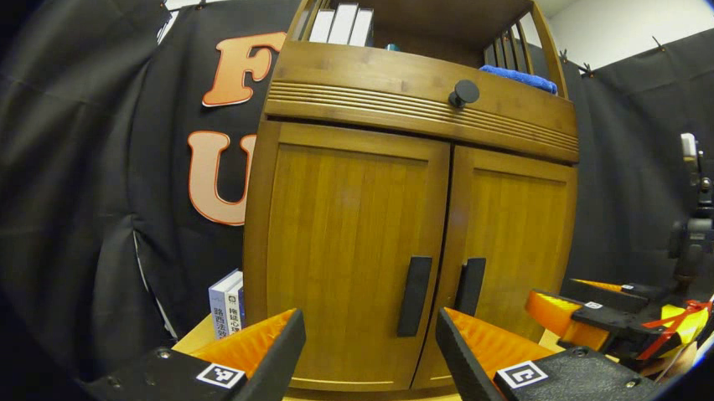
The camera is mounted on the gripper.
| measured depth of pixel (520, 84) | 14.3 inches |
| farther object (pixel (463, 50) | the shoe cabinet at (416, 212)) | pixel (463, 50) |
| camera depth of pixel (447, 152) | 14.1 inches |
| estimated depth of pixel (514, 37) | 22.8 inches |
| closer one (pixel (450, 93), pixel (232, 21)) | pixel (450, 93) |
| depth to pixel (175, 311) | 30.9 inches |
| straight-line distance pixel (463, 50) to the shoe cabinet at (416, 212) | 30.5 inches |
